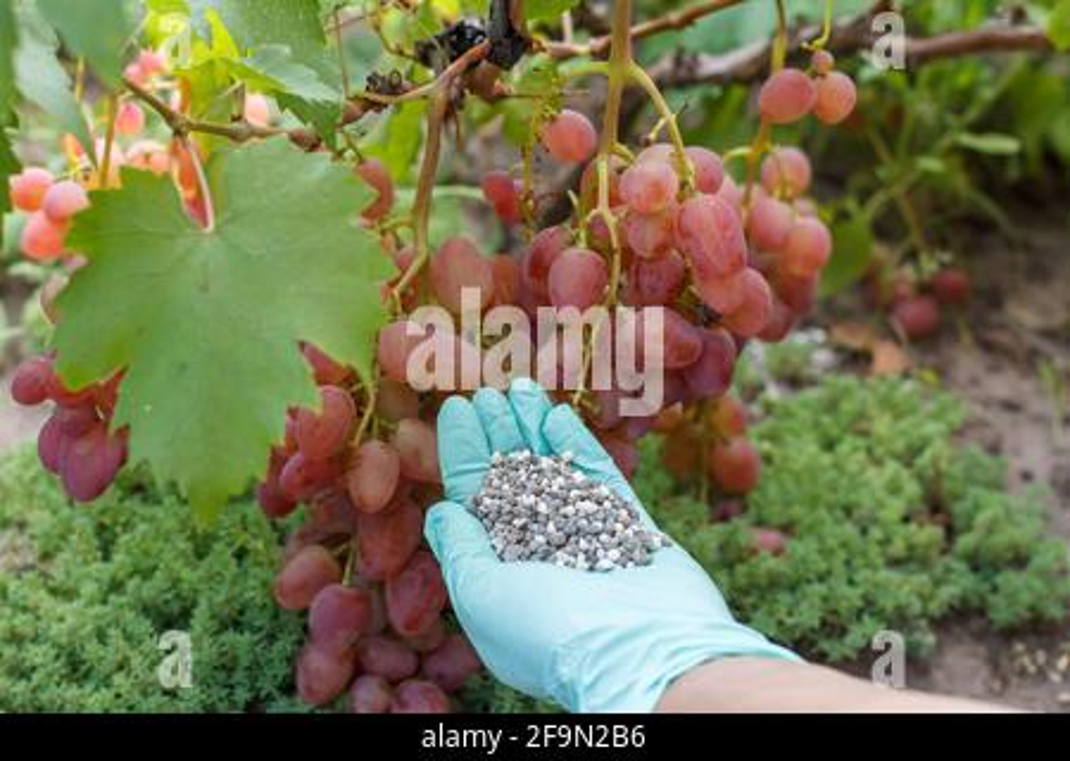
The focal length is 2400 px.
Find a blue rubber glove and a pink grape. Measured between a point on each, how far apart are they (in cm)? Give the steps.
Blue rubber glove: at (555, 600), depth ≈ 102.4 cm
Pink grape: at (414, 595), depth ≈ 113.2 cm
Offset in the image plane ≈ 6.6 cm
Depth offset = 113.2 - 102.4 = 10.8 cm
Total distance = √(offset in the image plane² + depth offset²) = √(6.6² + 10.8²) = 12.7 cm
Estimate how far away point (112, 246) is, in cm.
98.5
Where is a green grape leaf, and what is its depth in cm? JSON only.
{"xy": [222, 310], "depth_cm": 97.3}
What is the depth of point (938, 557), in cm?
134.8
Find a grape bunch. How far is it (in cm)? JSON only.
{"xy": [362, 550], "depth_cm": 112.8}
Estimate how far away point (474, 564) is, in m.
1.059
